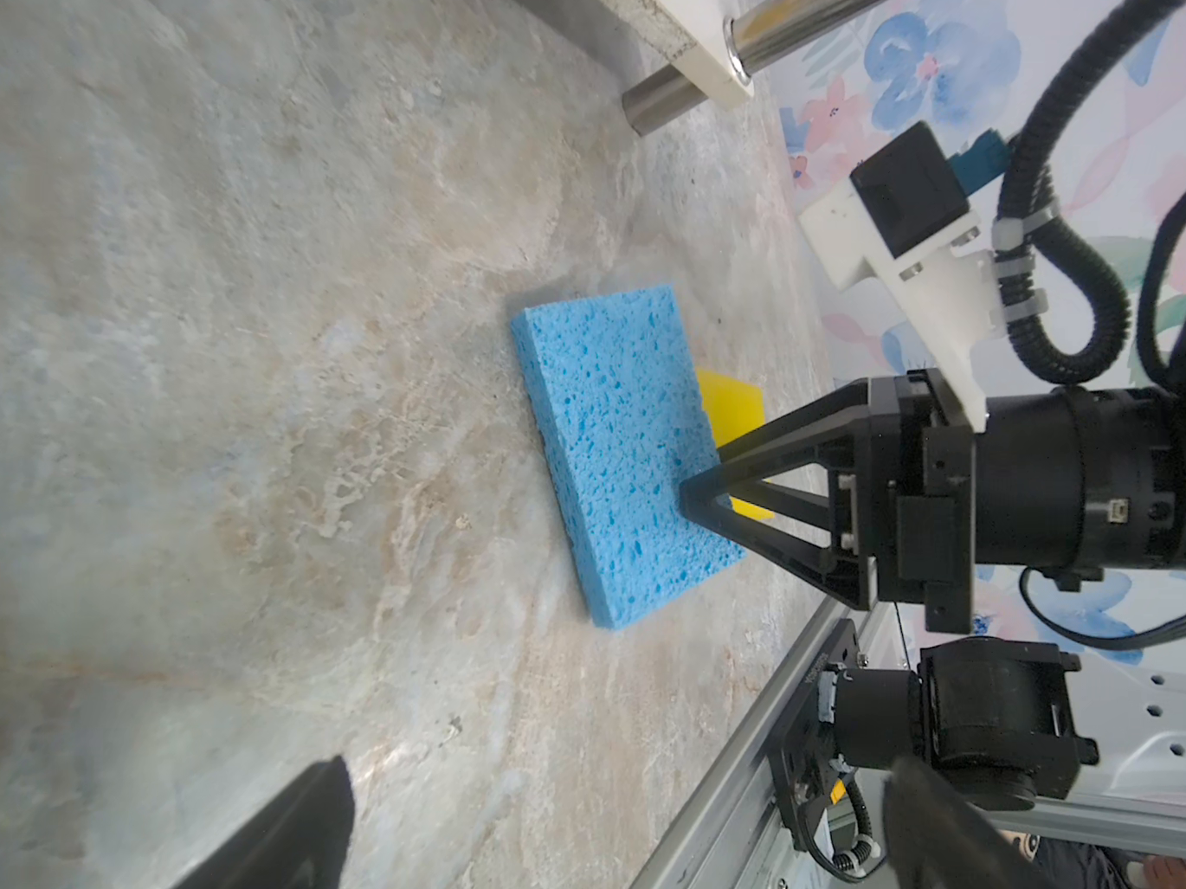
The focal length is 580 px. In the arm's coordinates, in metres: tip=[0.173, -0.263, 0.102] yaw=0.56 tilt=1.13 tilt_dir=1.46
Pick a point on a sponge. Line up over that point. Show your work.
Sponge: pixel (603, 351)
Going straight down, the gripper lands at: (314, 751)
Error right in the picture ≈ 0.081 m
Error up in the picture ≈ 0.131 m
Picture right, in the arm's axes = (cos(yaw), sin(yaw)) = (cos(0.56), sin(0.56)) = (0.847, 0.531)
Picture up, in the arm's axes = (-sin(yaw), cos(yaw)) = (-0.531, 0.847)
Move = error right × picture right + error up × picture up = 0.081 × (0.847, 0.531) + 0.131 × (-0.531, 0.847) = (-0.001, 0.154) m
Target = tip + move = (0.173, -0.263) + (-0.001, 0.154) = (0.172, -0.109) m
Distance to move = √((-0.001)² + 0.154²) = 0.154 m
Lined up to begin with (within 0.02 m)? 0.154 ≥ 0.02, so no
